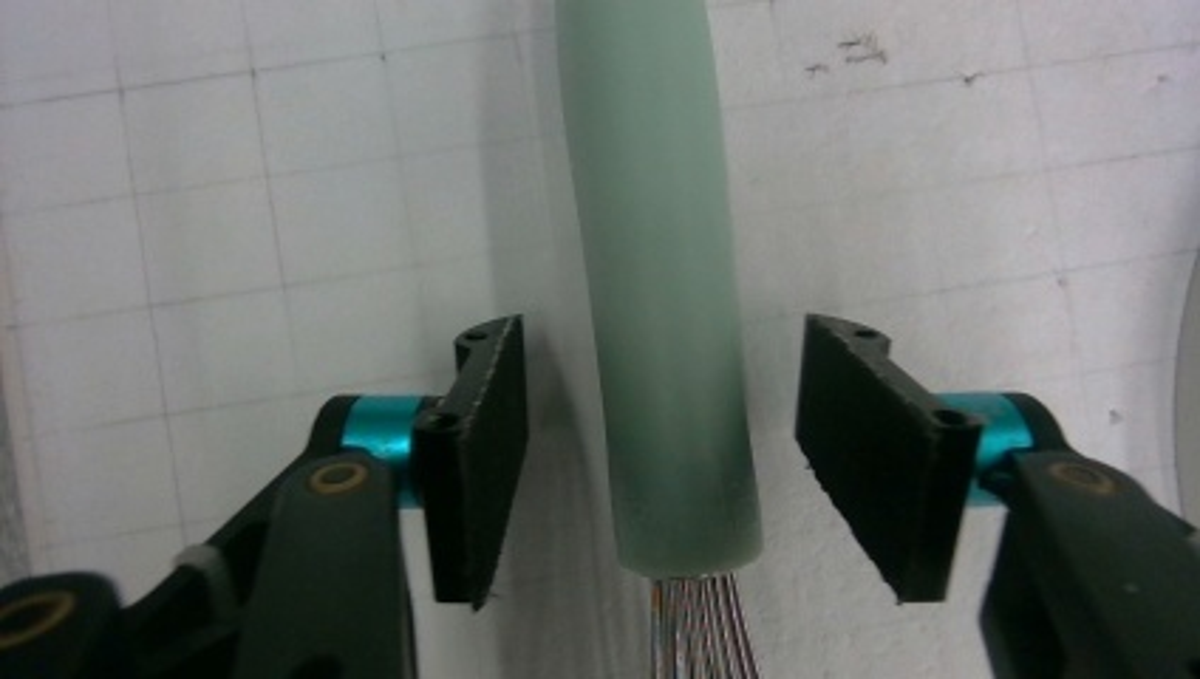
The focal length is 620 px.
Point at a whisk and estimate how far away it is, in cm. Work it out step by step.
Location: (703, 649)
Edges: (652, 626), (745, 626)
Size in the image = 745 − 652 = 93 px
Physical size ≈ 1.7 cm
Distance from the camera = focal length × physical size ÷ size in the image = 620 × 1.7 ÷ 93 = 11.3 cm
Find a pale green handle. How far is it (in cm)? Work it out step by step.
Location: (635, 49)
Edges: (594, 292), (734, 275)
Size in the image = √((734 − 594)² + (292 − 275)²) = 141 px
Physical size ≈ 2.1 cm
Distance from the camera = focal length × physical size ÷ size in the image = 620 × 2.1 ÷ 141 = 9.2 cm
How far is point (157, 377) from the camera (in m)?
0.108
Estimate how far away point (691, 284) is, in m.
0.087
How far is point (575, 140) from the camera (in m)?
0.098
